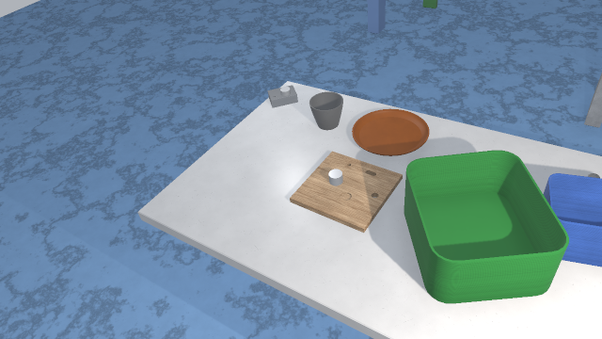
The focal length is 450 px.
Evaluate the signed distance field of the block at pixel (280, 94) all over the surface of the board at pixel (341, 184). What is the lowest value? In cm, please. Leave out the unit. 25.4
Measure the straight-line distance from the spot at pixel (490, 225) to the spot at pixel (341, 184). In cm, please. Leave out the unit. 30.2
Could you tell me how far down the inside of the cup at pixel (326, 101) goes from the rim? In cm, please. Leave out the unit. 6.2
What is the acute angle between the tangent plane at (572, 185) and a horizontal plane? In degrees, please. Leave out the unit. 90
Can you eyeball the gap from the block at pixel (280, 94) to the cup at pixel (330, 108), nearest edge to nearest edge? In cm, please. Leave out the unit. 10.2
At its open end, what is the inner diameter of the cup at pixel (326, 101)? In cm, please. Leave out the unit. 8.0
